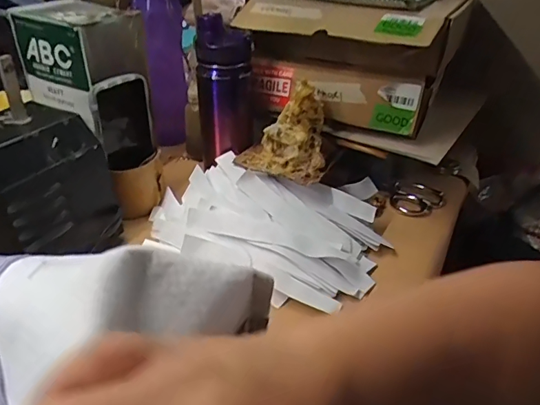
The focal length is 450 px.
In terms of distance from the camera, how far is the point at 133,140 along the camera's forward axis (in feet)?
2.286

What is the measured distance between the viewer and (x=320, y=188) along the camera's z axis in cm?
57.4

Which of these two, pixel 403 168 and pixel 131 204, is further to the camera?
pixel 403 168

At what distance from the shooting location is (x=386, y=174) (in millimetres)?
661

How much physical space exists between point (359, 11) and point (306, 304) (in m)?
0.386

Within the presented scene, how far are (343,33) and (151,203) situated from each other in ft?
1.076

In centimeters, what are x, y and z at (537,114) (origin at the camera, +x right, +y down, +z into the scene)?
(52.4, -17.2, 88.9)

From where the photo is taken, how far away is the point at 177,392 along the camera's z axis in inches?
4.99

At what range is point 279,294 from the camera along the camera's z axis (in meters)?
0.467

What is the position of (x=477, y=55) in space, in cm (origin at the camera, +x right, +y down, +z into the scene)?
(33.5, -23.7, 73.1)

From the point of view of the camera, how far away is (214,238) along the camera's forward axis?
526 mm

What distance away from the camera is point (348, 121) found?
592 millimetres

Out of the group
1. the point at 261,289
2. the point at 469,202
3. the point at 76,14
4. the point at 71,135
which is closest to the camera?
the point at 261,289

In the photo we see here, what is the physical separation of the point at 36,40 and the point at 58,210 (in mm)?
252

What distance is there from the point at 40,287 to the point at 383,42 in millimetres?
447

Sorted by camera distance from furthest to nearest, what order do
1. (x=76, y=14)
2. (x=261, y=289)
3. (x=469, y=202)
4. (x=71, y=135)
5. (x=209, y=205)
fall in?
(x=469, y=202) > (x=76, y=14) > (x=209, y=205) > (x=71, y=135) > (x=261, y=289)

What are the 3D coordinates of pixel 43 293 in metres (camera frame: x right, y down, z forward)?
(-0.092, 0.037, 0.184)

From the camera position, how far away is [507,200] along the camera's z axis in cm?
73.5

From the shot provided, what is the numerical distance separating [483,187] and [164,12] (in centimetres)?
58.2

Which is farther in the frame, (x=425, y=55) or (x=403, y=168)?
(x=403, y=168)

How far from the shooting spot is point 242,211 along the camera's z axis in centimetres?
54.2

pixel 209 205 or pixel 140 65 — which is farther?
pixel 140 65

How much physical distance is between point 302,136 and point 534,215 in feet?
1.415
